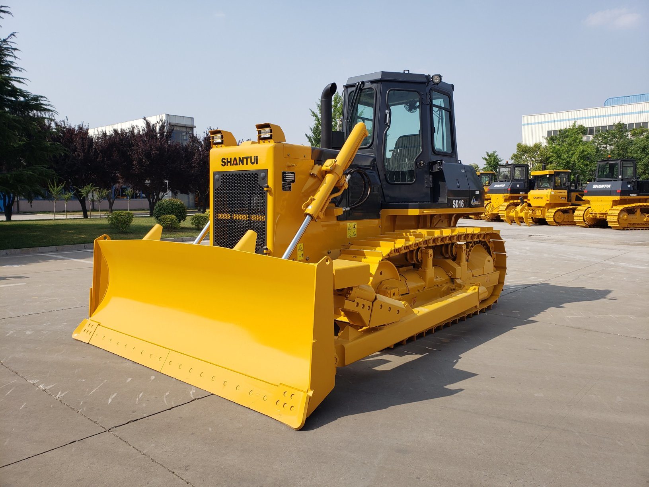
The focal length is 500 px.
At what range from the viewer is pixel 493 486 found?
2818mm

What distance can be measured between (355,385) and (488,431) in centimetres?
121

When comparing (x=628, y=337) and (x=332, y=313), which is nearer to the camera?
(x=332, y=313)

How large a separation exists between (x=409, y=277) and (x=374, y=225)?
762 mm

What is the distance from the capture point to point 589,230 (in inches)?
901

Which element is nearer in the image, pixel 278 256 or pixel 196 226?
pixel 278 256

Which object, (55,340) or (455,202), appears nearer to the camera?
(55,340)

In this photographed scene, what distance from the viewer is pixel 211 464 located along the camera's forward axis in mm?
3025

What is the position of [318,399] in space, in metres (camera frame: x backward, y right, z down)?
(-3.61, -0.04, 1.13)

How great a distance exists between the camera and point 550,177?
26922 millimetres

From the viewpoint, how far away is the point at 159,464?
3.02 m

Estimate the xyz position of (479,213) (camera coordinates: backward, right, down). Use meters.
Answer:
(-7.41, 2.31, -0.45)

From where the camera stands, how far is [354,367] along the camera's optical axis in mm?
4789

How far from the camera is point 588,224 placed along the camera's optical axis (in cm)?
2480

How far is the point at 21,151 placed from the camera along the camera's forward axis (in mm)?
16172

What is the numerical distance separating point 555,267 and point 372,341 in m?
8.86

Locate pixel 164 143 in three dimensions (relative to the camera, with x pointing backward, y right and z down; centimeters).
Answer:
(-2558, -824, -514)

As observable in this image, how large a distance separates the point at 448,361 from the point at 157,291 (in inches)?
117

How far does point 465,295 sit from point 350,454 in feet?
11.2

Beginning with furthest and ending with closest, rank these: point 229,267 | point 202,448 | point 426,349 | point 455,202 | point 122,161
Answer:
point 122,161, point 455,202, point 426,349, point 229,267, point 202,448

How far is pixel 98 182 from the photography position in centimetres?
2641

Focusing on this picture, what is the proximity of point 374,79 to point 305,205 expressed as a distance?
2.07 m

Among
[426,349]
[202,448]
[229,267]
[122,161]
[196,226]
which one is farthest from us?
[122,161]
